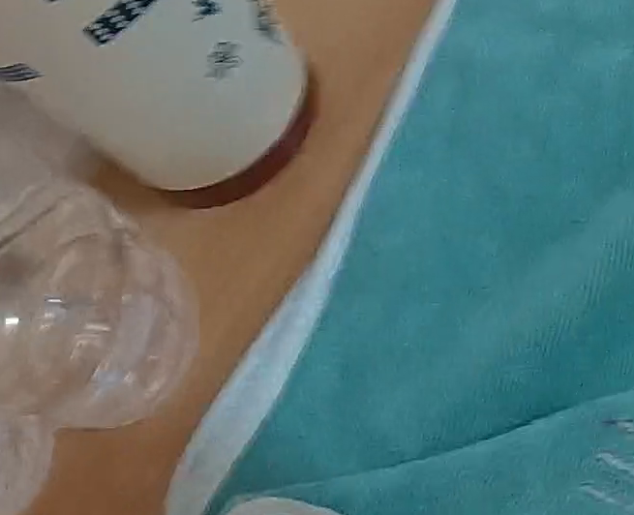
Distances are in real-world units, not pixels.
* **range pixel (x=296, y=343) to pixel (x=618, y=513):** 82 mm
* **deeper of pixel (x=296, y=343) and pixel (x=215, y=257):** Pixel (x=215, y=257)
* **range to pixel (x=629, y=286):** 142 mm
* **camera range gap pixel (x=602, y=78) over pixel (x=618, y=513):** 36 mm
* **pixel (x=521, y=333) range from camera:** 147 mm
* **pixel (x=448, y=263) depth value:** 159 mm
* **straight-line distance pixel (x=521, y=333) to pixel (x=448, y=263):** 23 mm
